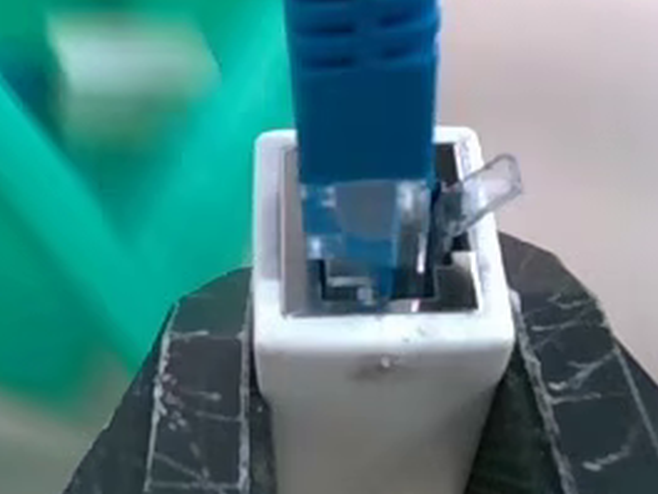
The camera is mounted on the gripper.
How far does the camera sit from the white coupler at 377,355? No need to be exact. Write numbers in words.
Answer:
seven centimetres
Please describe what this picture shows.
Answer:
A blue cable connector with a clear plastic plug and latch is positioned at the opening of a white rectangular socket, with dark, scuffed gripper parts below and a blurred green area behind.
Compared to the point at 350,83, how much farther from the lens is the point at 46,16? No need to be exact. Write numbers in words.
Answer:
sixteen centimetres
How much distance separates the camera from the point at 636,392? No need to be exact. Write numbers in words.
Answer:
seven centimetres
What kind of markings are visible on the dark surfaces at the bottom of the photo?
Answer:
Pale scratches and lines
